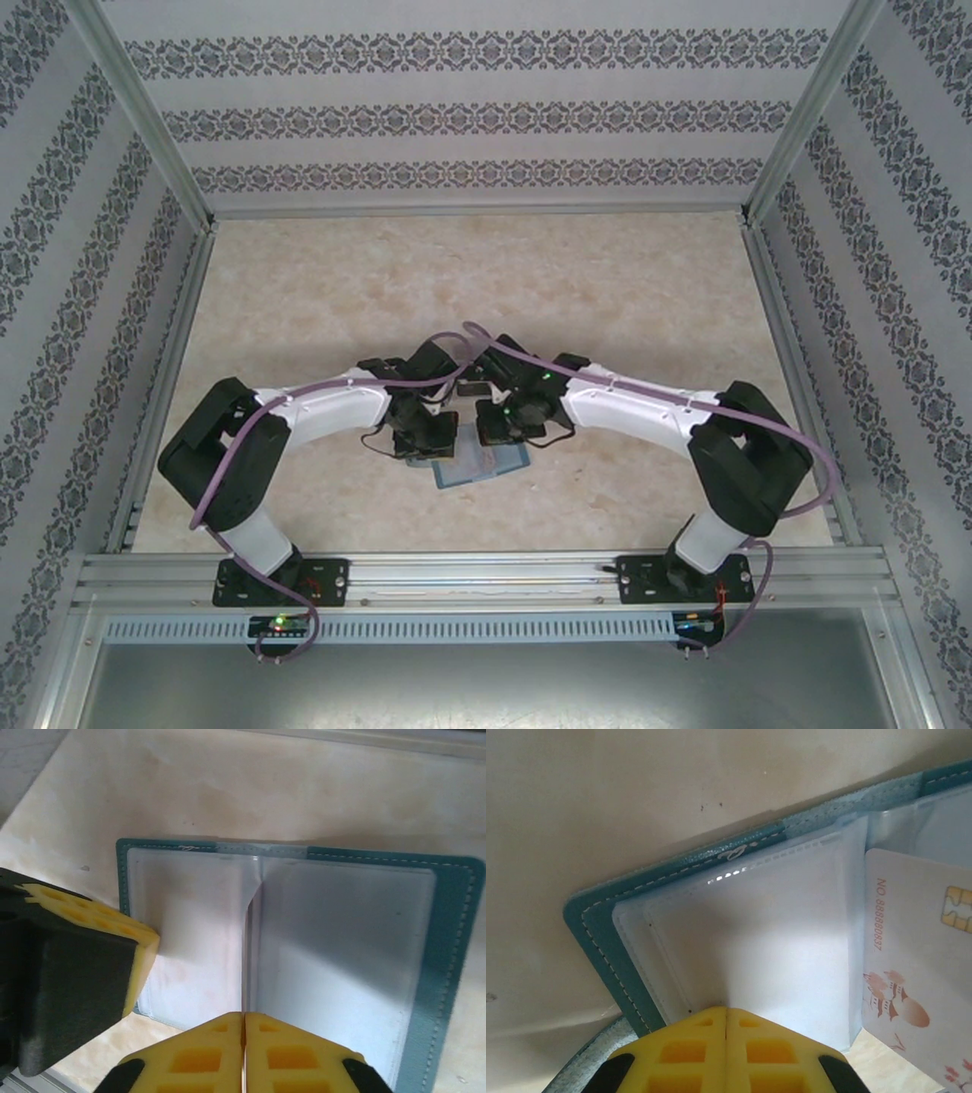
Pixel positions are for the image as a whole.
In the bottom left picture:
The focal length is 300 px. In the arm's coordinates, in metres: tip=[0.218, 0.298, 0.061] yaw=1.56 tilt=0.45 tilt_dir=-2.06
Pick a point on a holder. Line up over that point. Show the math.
Holder: pixel (456, 957)
Going straight down, the gripper lands at: (287, 965)
Gap right in the image ~ 0.066 m
Gap up in the image ~ 0.013 m
Image right, in the arm's axes = (cos(yaw), sin(yaw)) = (cos(1.56), sin(1.56)) = (0.011, 1.000)
Image up, in the arm's axes = (-sin(yaw), cos(yaw)) = (-1.000, 0.011)
Move = gap right * image right + gap up * image up = 0.066 * (0.011, 1.000) + 0.013 * (-1.000, 0.011) = (-0.012, 0.066) m
New position = tip + move = (0.218, 0.298) + (-0.012, 0.066) = (0.206, 0.364) m
Length of the move = sqrt((-0.012)**2 + 0.066**2) = 0.067 m
Already lined up (within 0.02 m)? 0.067 >= 0.02, so no
